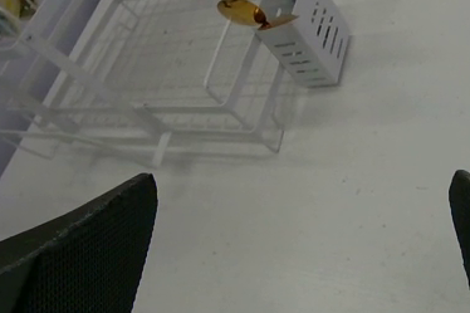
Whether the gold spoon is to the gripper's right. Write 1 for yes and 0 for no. 0
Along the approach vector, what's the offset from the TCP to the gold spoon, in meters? 0.27 m
